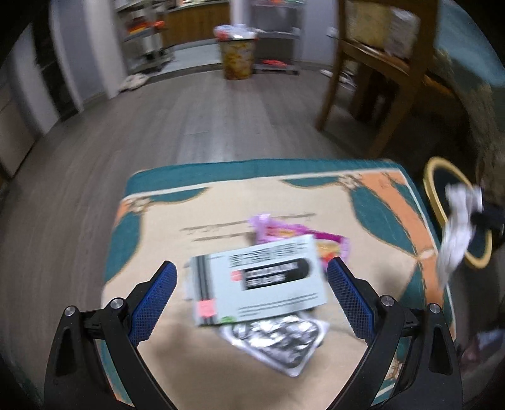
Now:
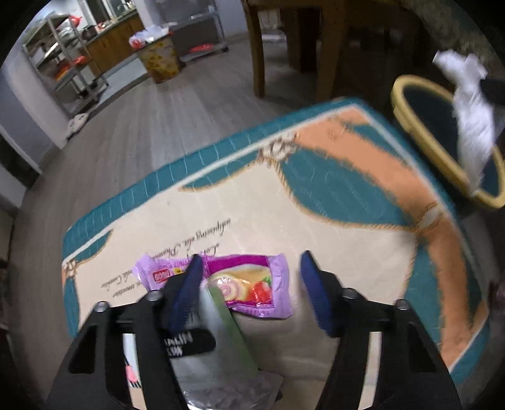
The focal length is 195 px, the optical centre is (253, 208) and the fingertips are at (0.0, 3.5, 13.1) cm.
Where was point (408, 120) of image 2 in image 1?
[430, 191]
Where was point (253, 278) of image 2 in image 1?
[329, 248]
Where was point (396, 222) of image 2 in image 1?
[407, 248]
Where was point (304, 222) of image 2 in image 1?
[358, 230]
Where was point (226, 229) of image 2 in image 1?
[311, 218]
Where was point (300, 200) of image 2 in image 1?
[358, 217]
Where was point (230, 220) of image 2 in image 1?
[315, 214]
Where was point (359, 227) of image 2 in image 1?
[387, 244]
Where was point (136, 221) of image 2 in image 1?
[238, 189]
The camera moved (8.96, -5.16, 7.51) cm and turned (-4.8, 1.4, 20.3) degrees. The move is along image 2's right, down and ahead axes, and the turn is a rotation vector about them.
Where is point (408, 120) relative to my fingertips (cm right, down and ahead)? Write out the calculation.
Match in image 1: (430, 191)
Lens distortion: too large to triangulate
Estimated depth ≈ 15.6 cm
Right of the camera ≈ 18.3 cm
Down from the camera ≈ -10.3 cm
Offset = (right, down, depth) − fingertips = (18.3, -10.3, 15.6) − (0.0, 3.5, 13.1) = (18.3, -13.8, 2.5) cm
Would the fingertips close on that exact spot? no
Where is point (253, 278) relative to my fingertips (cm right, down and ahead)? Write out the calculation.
Match in image 1: (329, 248)
Lens distortion: too large to triangulate
Estimated depth ≈ 13.1 cm
Right of the camera ≈ 0.0 cm
Down from the camera ≈ 4.9 cm
Offset = (right, down, depth) − fingertips = (0.0, 4.9, 13.1) − (0.0, 3.5, 13.1) = (0.0, 1.4, 0.0) cm
Would the fingertips close on that exact spot? maybe
